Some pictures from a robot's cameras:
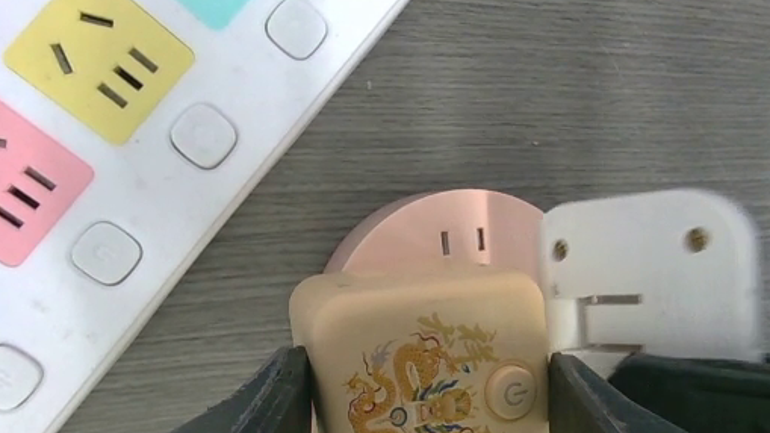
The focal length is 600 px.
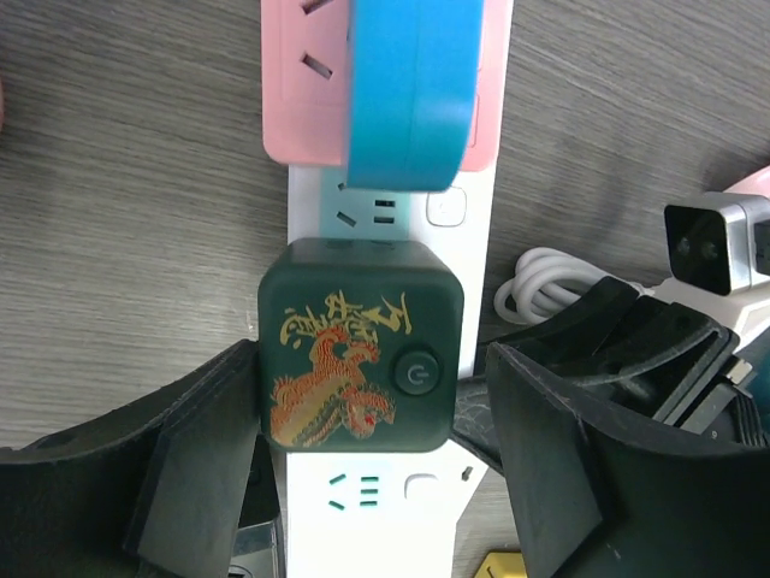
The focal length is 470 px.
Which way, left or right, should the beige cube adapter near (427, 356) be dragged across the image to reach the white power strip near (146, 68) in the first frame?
left
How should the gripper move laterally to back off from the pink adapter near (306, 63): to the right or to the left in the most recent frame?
right
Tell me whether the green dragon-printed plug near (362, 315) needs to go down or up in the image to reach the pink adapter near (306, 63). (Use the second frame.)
up
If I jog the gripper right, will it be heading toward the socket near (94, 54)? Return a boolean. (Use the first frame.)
false
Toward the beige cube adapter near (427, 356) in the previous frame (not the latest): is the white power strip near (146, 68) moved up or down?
down
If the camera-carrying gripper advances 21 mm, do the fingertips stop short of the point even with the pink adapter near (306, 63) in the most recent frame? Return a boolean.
true
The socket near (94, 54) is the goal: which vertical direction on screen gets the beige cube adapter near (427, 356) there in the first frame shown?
up
